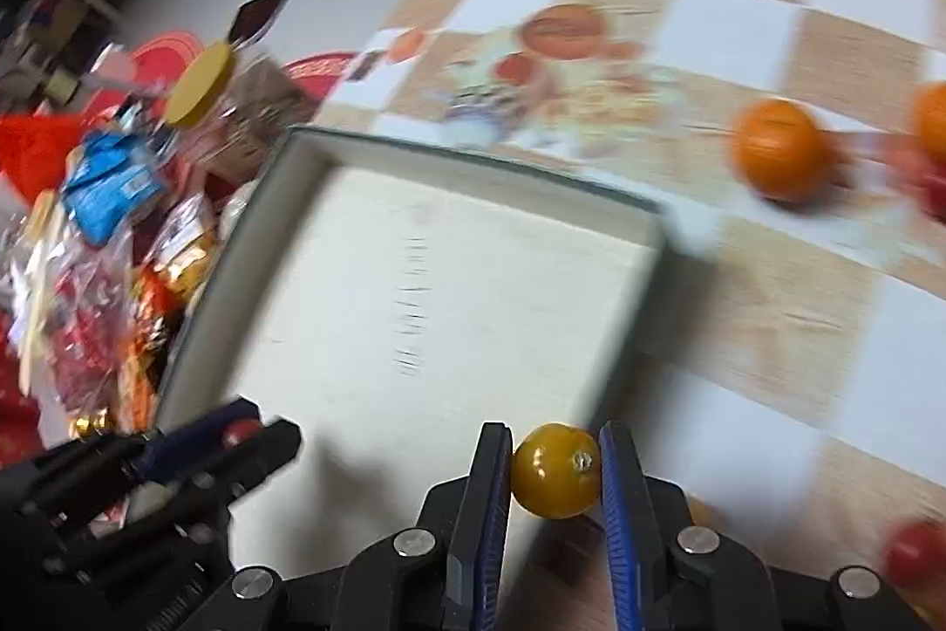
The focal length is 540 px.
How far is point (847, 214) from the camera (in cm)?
18.4
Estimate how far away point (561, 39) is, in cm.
25.8
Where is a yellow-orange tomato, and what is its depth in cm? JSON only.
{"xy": [557, 467], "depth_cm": 10.8}
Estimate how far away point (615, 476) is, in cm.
9.3
